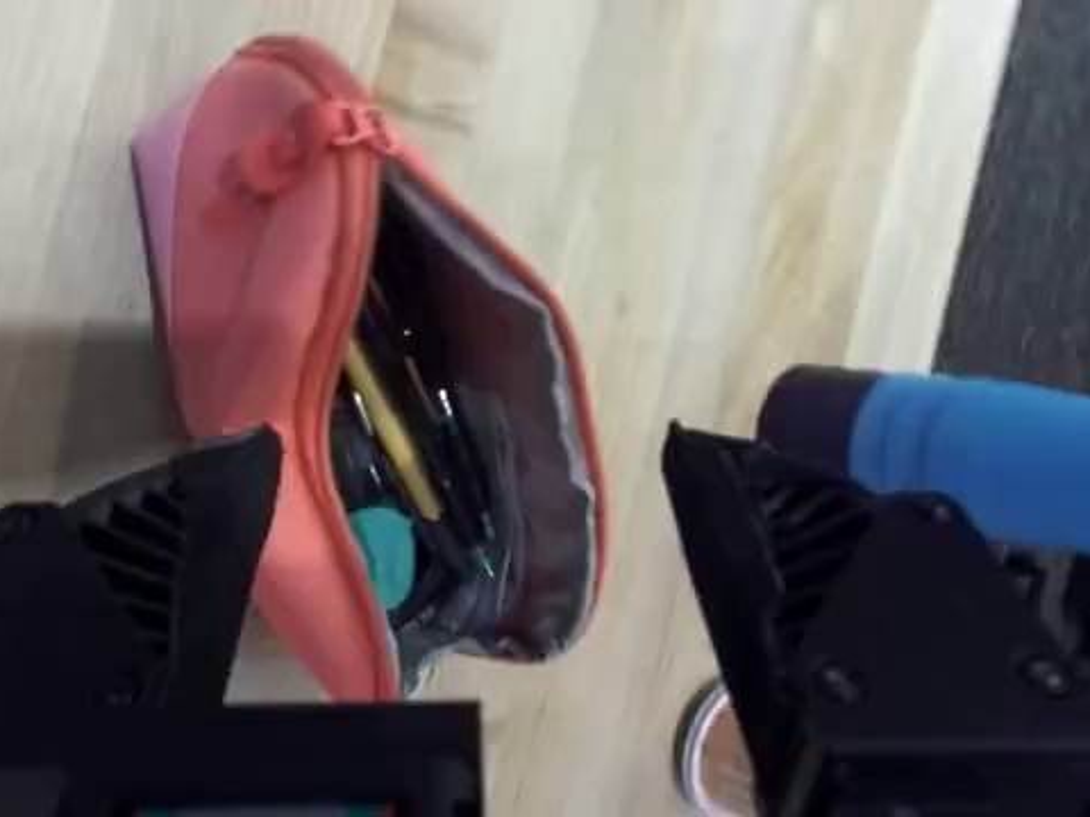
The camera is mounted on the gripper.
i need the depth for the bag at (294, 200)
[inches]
It's about 8.9 inches away.
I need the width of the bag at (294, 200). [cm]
Something like 12.1 centimetres.
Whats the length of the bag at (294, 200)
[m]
About 0.227 metres, I think.
